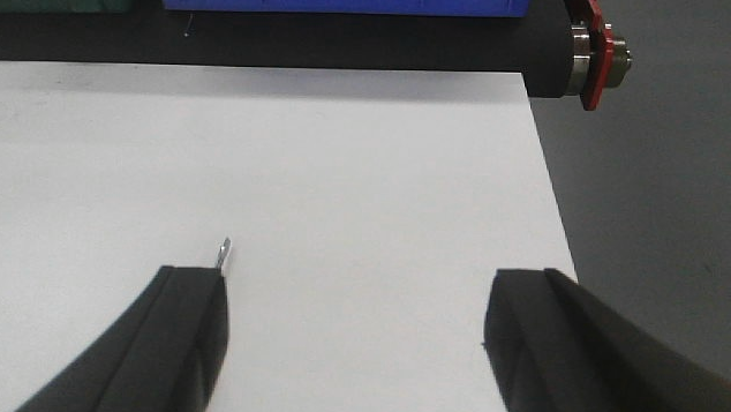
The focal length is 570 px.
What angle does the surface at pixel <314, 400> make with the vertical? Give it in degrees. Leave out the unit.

90

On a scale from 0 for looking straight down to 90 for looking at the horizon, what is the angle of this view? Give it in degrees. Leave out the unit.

44

